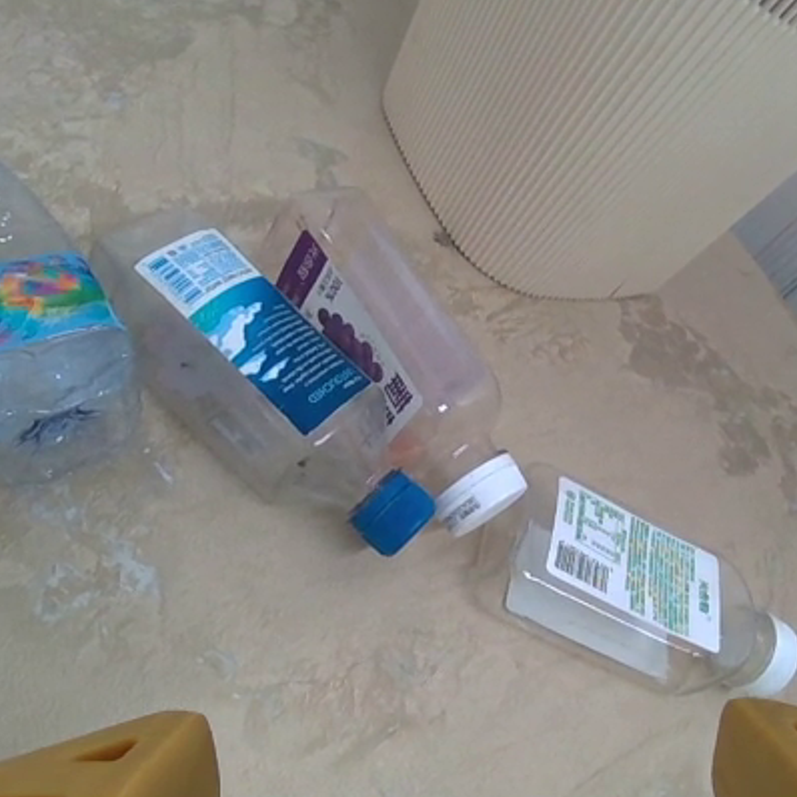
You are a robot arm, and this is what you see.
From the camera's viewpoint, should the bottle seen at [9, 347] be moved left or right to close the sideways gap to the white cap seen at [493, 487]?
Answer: Right
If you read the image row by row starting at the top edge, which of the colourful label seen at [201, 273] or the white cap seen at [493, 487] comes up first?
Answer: The colourful label
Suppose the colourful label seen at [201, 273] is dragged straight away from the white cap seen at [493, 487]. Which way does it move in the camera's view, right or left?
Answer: Left
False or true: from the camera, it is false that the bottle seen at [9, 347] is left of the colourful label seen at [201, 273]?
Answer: False
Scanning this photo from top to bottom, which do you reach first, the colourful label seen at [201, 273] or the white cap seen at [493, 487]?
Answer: The colourful label
